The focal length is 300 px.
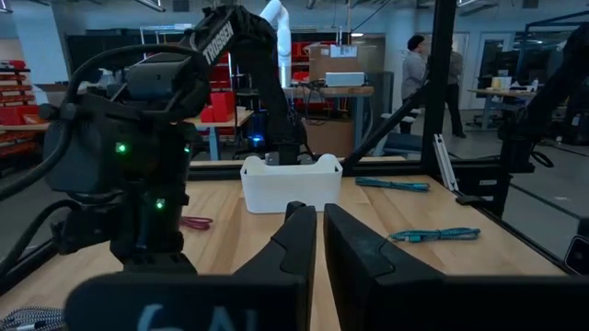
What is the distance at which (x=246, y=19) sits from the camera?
439 mm

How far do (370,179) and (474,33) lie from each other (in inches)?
210.62

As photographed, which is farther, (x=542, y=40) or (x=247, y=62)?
(x=542, y=40)

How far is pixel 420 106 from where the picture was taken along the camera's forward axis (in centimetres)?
81.2

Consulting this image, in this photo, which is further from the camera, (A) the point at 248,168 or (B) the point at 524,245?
(A) the point at 248,168

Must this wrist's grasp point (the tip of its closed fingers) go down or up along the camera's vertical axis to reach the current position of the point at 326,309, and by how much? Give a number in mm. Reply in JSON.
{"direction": "down", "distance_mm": 141}

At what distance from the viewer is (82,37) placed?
419.0 cm

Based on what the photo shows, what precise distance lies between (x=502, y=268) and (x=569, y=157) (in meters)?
4.944

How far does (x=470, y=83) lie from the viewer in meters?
5.015

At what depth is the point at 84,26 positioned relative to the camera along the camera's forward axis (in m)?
4.344

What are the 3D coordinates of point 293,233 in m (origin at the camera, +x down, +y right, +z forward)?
(0.017, -0.001, 0.079)

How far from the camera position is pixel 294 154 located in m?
0.735

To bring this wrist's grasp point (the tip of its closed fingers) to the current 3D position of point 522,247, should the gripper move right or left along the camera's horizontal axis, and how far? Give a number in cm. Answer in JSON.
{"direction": "right", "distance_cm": 33.5}

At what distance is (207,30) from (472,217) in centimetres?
54.3

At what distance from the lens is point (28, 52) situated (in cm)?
422.3

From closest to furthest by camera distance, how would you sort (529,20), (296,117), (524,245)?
(524,245)
(296,117)
(529,20)

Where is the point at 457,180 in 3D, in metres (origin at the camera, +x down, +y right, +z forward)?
(0.031, 0.420, 0.773)

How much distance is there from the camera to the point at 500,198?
0.797m

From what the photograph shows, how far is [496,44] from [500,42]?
0.057 meters

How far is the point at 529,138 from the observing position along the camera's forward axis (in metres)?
0.771

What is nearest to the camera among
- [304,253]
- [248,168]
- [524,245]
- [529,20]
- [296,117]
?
[304,253]

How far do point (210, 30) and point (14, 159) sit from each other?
15.210ft

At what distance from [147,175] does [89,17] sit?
5481mm

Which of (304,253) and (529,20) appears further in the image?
(529,20)

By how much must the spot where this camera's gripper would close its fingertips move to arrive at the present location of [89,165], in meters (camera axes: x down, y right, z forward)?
(-0.022, -0.164, 0.109)

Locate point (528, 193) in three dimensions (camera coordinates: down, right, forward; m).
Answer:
(0.232, 2.166, 2.754)

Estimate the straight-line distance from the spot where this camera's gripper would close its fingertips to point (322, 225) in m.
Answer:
0.425
